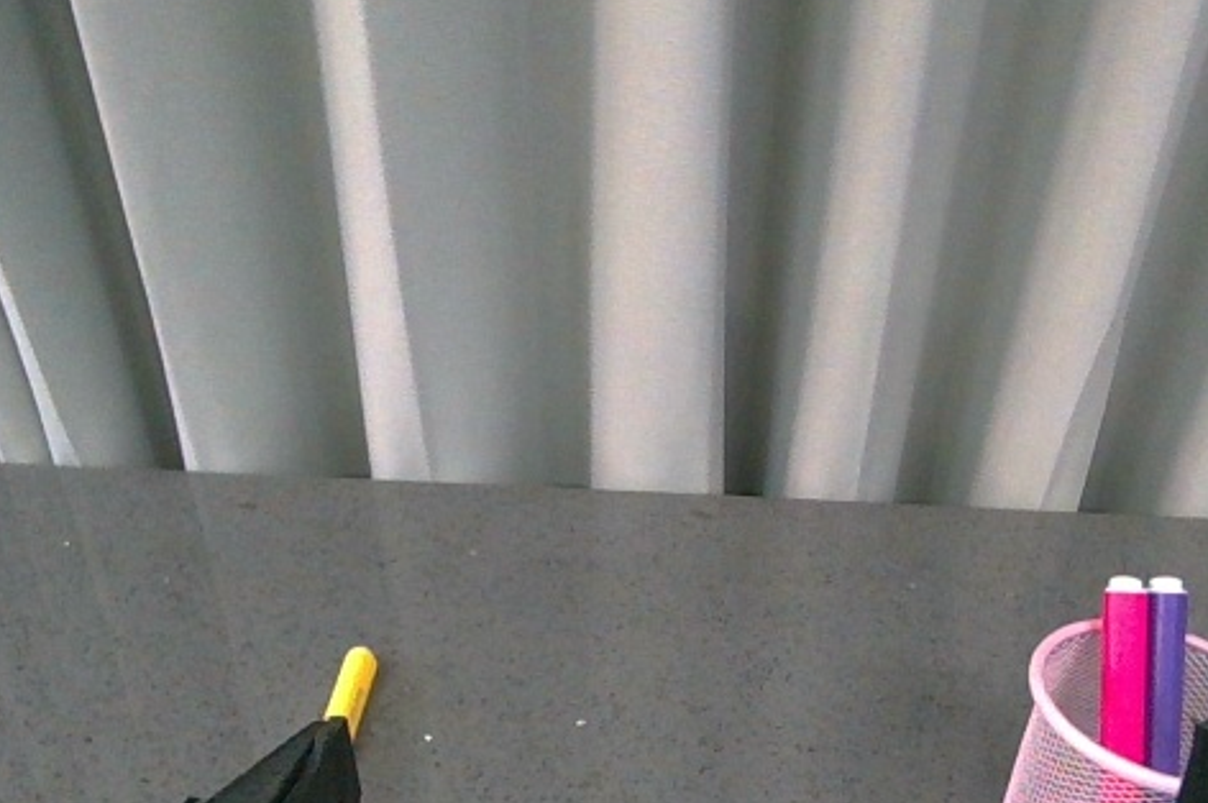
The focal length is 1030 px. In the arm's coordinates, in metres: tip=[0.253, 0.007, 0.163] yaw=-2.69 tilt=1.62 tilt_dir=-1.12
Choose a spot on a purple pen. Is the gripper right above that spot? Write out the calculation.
Purple pen: at (1168, 602)
Where the gripper would land: below the picture
Error right in the picture ≈ 0.171 m
Error up in the picture ≈ 0.228 m
Picture right, in the arm's axes = (cos(yaw), sin(yaw)) = (cos(-2.69), sin(-2.69)) = (-0.900, -0.436)
Picture up, in the arm's axes = (-sin(yaw), cos(yaw)) = (0.436, -0.900)
Move = error right * picture right + error up * picture up = 0.171 * (-0.900, -0.436) + 0.228 * (0.436, -0.900) = (-0.054, -0.280) m
Target = tip + move = (0.253, 0.007) + (-0.054, -0.280) = (0.199, -0.273) m
Length of the move = sqrt((-0.054)^2 + (-0.280)^2) = 0.285 m
Lined up (within 0.02 m)? 0.285 >= 0.02, so no
